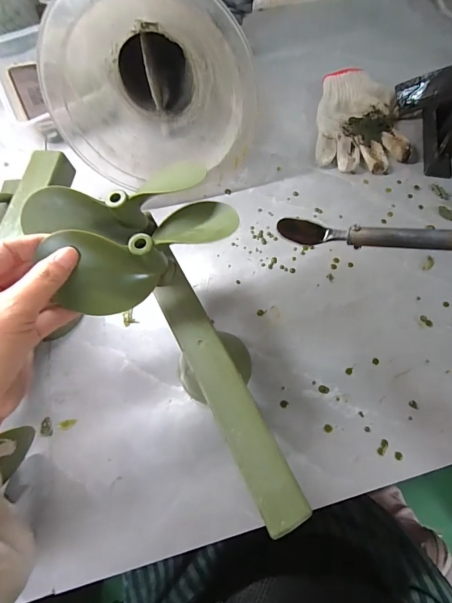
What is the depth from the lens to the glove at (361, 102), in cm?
51.9
